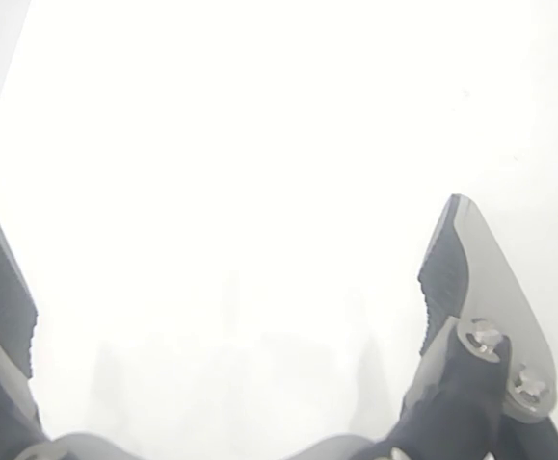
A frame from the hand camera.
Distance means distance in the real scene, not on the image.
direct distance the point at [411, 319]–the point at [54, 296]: 170 mm
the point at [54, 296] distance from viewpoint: 224 mm
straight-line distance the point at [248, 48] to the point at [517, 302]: 254 mm
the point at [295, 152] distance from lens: 262 mm
